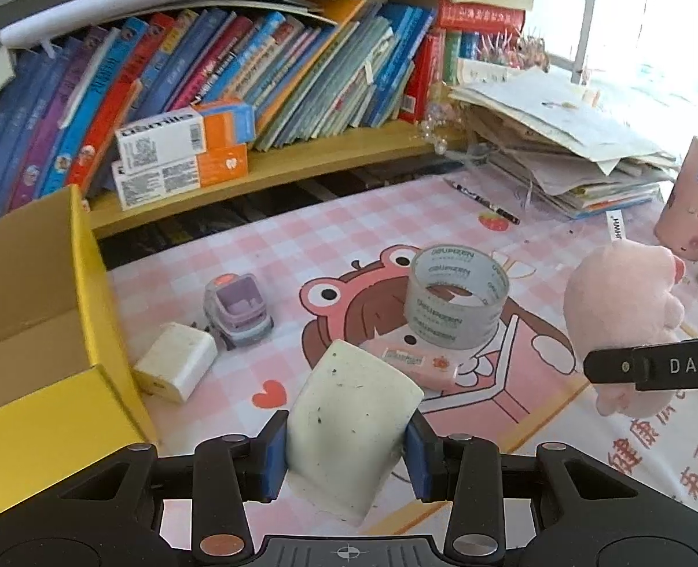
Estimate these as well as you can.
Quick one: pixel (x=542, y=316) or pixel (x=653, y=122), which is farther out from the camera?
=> pixel (x=653, y=122)
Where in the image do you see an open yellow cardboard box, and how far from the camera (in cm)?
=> (x=2, y=355), 30.2 cm
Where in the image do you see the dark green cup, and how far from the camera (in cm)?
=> No dark green cup in this image.
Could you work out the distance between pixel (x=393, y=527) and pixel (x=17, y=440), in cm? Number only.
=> 21.2
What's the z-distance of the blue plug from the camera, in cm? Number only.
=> No blue plug visible.
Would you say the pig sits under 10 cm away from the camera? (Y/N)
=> N.
